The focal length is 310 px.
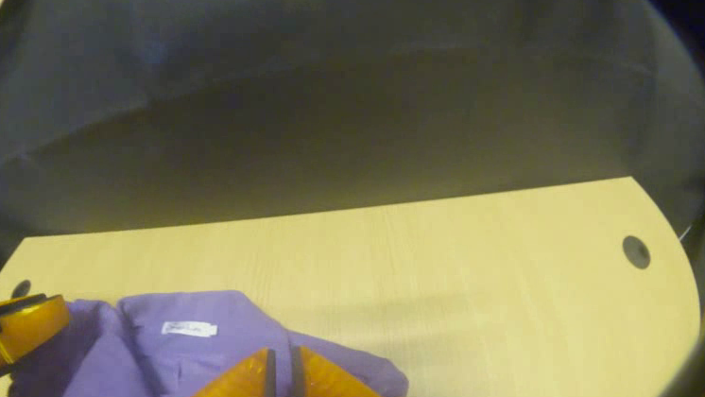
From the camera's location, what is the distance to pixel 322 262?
29.9 centimetres

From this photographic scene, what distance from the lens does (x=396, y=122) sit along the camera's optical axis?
28.9cm

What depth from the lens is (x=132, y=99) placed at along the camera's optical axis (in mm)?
231

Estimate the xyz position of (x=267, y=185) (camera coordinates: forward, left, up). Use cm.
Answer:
(33.1, 9.5, 1.7)

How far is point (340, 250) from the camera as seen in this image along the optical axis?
311mm

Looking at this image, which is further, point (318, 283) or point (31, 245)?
point (31, 245)

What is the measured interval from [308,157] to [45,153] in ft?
1.273

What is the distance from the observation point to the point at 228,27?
200 mm

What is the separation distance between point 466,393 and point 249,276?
0.241 meters

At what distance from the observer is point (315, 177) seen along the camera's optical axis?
0.328 meters

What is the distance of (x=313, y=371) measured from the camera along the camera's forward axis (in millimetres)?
112

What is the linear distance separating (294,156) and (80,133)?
0.271 meters

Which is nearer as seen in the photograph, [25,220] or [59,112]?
[59,112]

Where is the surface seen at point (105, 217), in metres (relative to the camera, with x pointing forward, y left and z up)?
(0.350, 0.374, -0.029)

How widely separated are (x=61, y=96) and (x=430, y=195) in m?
0.466

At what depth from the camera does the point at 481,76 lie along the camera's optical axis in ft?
0.842

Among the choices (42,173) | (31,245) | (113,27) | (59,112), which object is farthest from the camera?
(31,245)
